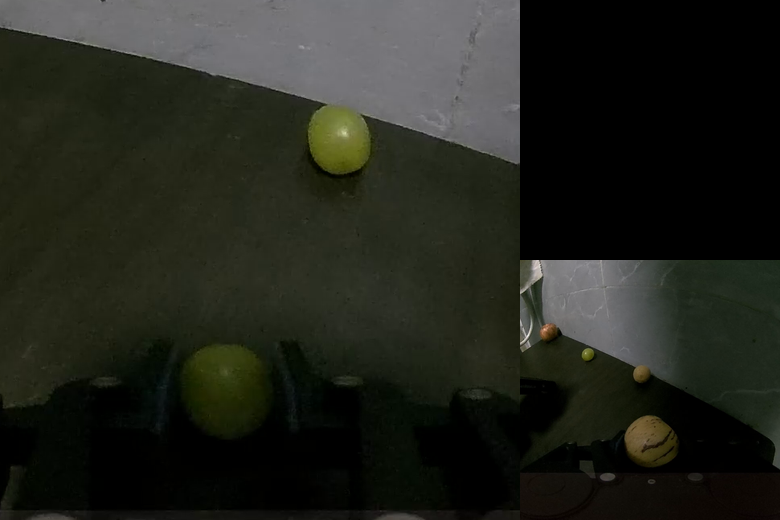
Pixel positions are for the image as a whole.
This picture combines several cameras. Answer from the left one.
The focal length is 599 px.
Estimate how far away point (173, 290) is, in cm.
19.1
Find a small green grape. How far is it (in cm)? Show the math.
Pixel: (227, 393)
Opposite edges: (226, 344), (226, 441)
Apparent size = 441 - 344 = 97 px
True size ≈ 2.5 cm
Distance from the camera = focal length × true size / apparent size = 599 × 2.5 / 97 = 15.4 cm
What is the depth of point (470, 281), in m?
0.19
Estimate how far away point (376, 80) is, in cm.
24.3
